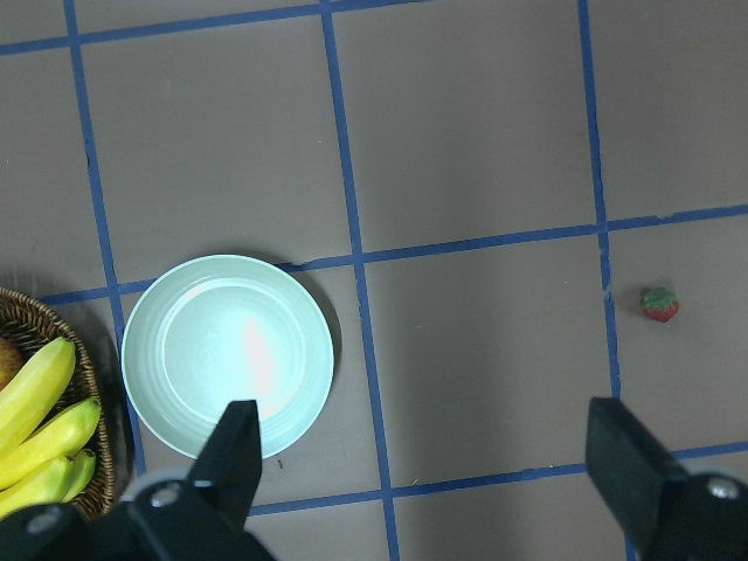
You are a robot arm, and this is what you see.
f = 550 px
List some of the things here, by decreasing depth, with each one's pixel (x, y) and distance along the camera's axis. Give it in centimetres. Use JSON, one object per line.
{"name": "light green plate", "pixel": [210, 332], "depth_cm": 52.1}
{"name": "red strawberry", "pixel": [659, 304], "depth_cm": 50.7}
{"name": "brown wicker basket", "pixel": [25, 321], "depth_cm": 50.6}
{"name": "brown round fruit", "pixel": [12, 361], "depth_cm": 48.8}
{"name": "yellow banana", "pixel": [84, 462], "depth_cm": 48.4}
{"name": "yellow banana", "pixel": [70, 429], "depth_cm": 46.7}
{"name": "yellow banana", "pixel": [42, 380], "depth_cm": 46.0}
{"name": "yellow banana", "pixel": [50, 482], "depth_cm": 45.8}

